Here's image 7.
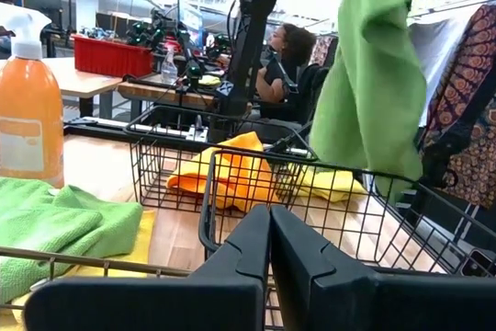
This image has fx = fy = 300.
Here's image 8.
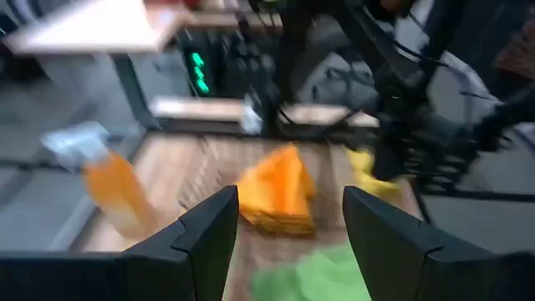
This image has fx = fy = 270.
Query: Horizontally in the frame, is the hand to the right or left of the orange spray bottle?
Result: Right.
